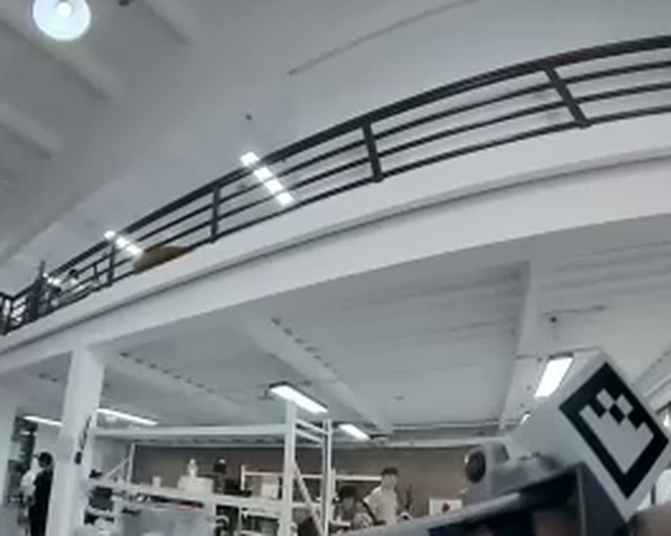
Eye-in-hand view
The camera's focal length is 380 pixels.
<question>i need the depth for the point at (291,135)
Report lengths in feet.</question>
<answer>~16.6 ft</answer>
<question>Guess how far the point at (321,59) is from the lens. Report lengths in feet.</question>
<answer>~12.7 ft</answer>
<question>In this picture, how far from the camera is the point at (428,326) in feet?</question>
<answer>~11.4 ft</answer>
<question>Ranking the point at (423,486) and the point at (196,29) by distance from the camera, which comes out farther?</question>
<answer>the point at (423,486)</answer>
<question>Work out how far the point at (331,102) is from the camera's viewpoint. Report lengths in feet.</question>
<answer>~14.4 ft</answer>
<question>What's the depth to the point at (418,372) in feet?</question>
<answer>~14.6 ft</answer>
